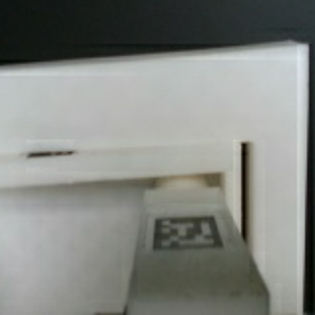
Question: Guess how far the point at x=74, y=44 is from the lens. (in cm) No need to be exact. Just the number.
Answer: 16

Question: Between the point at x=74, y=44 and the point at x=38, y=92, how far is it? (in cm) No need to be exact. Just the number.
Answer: 3

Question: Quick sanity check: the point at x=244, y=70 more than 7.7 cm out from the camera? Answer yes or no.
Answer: Yes

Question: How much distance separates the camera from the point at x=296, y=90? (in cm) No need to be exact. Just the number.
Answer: 12

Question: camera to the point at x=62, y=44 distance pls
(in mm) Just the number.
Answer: 162

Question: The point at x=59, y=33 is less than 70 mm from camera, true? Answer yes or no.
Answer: No

